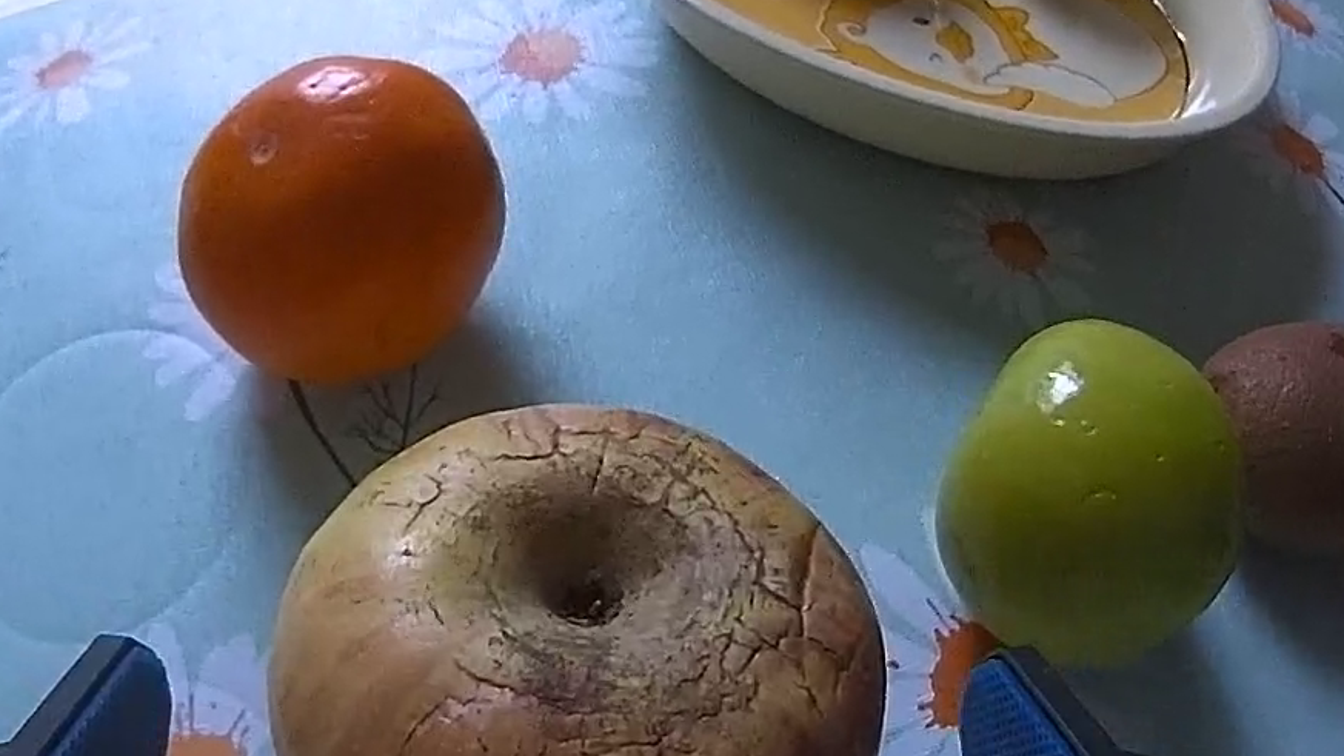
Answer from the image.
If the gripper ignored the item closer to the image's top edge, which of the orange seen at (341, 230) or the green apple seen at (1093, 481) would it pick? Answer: the green apple
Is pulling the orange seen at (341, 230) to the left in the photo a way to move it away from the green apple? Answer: yes
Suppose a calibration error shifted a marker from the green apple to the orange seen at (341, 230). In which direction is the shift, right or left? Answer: left
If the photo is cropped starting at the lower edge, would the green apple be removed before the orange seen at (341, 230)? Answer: yes
